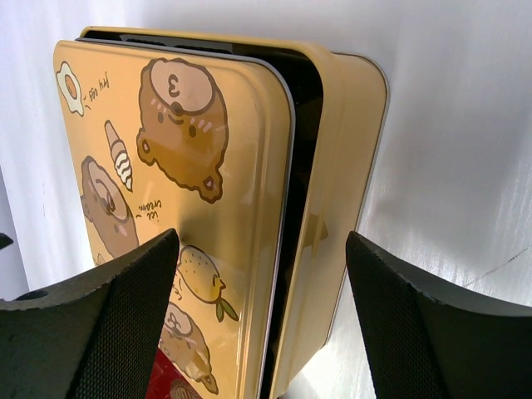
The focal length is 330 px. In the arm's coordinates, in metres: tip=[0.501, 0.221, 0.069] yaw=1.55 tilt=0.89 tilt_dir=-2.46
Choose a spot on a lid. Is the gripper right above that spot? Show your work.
Lid: at (191, 208)
Spot straight below the gripper: (261, 238)
Gap right in the picture ≈ -0.015 m
Gap up in the picture ≈ 0.018 m
Picture right, in the arm's axes = (cos(yaw), sin(yaw)) = (cos(1.55), sin(1.55)) = (0.021, 1.000)
Picture up, in the arm's axes = (-sin(yaw), cos(yaw)) = (-1.000, 0.021)
Move = gap right × picture right + gap up × picture up = -0.015 × (0.021, 1.000) + 0.018 × (-1.000, 0.021) = (-0.018, -0.015) m
Goal = tip + move = (0.501, 0.221) + (-0.018, -0.015) = (0.483, 0.206) m
Length of the move = √((-0.018)² + (-0.015)²) = 0.023 m
Lined up (within 0.02 m)? 0.023 ≥ 0.02, so no
